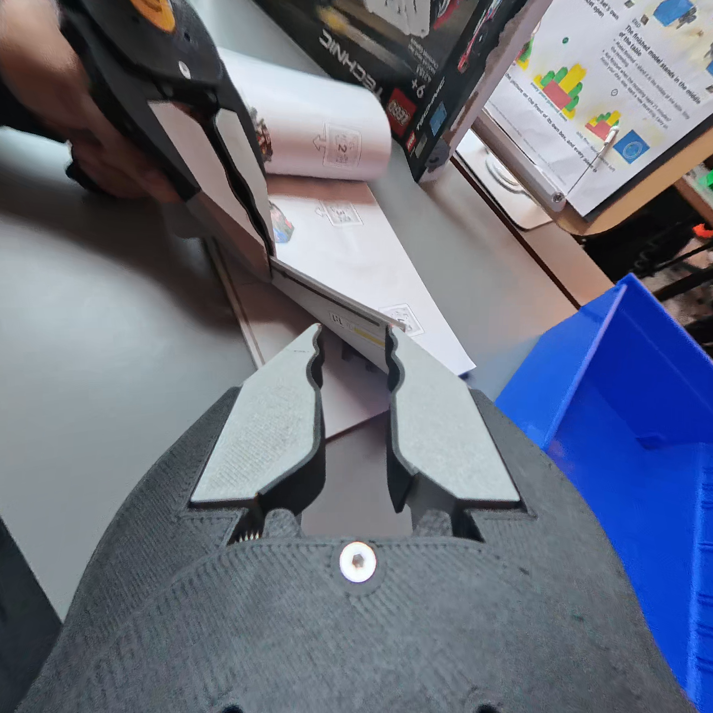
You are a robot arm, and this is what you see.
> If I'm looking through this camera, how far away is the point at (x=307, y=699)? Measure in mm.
Around 37 mm.
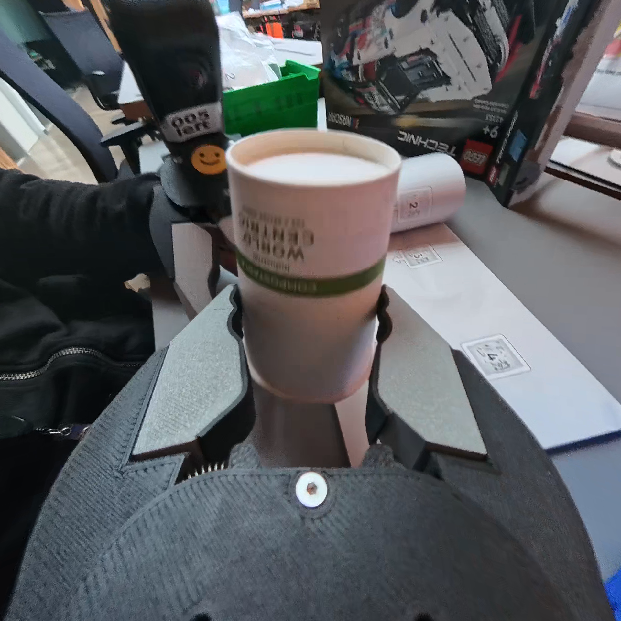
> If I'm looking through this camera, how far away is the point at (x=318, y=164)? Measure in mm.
Around 94 mm.
